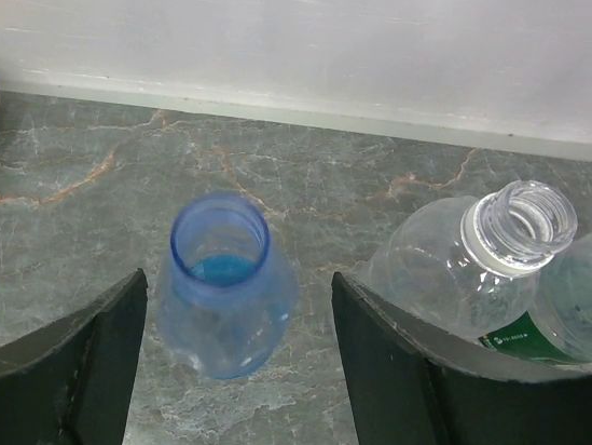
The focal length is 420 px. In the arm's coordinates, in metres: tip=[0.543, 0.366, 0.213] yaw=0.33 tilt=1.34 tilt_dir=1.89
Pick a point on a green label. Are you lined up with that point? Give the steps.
Green label: at (519, 339)
Where the gripper would land if lowered vertically: (234, 365)
Gap right in the picture: about 0.169 m
Gap up in the picture: about 0.002 m
Picture right, in the arm's axes = (cos(yaw), sin(yaw)) = (cos(0.33), sin(0.33)) = (0.946, 0.324)
Picture up, in the arm's axes = (-sin(yaw), cos(yaw)) = (-0.324, 0.946)
Move = gap right * picture right + gap up * picture up = 0.169 * (0.946, 0.324) + 0.002 * (-0.324, 0.946) = (0.159, 0.057) m
New position = tip + move = (0.543, 0.366) + (0.159, 0.057) = (0.702, 0.423) m
Length of the move = sqrt(0.159^2 + 0.057^2) = 0.169 m
Lined up (within 0.02 m)? 0.169 >= 0.02, so no
